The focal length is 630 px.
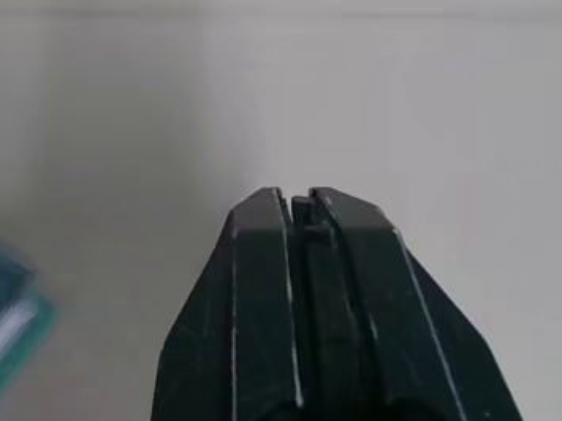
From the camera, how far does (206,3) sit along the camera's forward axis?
19.2cm

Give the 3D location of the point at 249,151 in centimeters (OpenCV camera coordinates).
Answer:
(-0.9, -1.6, 17.0)

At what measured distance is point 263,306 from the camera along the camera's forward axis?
6.5cm

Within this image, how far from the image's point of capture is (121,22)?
7.34 inches

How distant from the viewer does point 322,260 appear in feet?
0.237

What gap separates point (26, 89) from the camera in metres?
0.174

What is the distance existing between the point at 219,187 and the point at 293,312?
0.323 feet

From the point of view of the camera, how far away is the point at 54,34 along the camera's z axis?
0.183 metres

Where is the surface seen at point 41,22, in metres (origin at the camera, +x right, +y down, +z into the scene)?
(-0.074, -0.058, 0.184)

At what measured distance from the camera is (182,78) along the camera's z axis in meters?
0.179

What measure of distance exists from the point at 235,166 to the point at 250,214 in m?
0.089

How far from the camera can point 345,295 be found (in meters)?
0.068

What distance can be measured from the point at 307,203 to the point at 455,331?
2.8 cm

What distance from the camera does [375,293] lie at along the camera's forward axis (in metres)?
0.067

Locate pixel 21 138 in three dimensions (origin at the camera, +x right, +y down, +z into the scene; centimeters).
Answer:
(-7.2, -2.0, 16.7)
